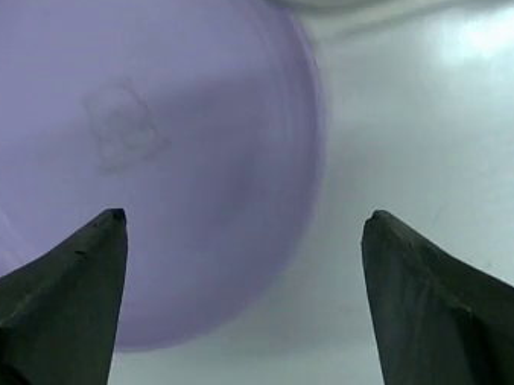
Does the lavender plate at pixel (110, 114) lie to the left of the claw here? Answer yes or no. yes
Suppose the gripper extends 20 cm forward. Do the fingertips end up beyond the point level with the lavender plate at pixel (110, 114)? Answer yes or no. yes
